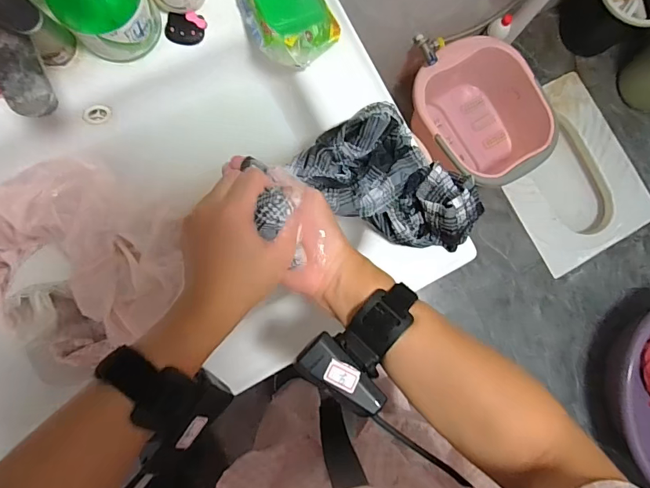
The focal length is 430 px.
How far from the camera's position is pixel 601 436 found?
1171mm

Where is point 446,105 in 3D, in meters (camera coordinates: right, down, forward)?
(0.382, -0.433, 1.284)

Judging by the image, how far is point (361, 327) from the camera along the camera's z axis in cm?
32.4

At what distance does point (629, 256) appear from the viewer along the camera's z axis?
1.283m

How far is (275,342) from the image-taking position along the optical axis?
45.6 centimetres

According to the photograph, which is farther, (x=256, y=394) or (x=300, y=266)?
(x=256, y=394)

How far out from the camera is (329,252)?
1.112 feet

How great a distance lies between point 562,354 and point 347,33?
1190 millimetres

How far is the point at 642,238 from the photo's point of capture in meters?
1.311

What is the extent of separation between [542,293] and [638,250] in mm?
364

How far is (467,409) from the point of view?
0.963 feet

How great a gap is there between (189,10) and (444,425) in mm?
476

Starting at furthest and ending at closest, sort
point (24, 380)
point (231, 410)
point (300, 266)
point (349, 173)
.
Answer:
point (231, 410) → point (24, 380) → point (349, 173) → point (300, 266)

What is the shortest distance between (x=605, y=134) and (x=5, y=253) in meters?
1.592

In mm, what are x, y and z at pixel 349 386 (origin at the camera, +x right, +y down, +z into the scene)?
(19, 102, 320)

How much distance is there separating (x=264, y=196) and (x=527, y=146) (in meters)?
1.140

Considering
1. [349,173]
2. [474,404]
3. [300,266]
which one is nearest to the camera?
[474,404]

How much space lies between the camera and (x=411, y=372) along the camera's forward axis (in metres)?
0.311

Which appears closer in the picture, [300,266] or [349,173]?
[300,266]

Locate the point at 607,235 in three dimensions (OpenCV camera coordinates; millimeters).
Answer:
(899, -28, 1298)

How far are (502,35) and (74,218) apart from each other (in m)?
1.190

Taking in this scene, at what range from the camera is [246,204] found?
12.17 inches

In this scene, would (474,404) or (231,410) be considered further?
(231,410)
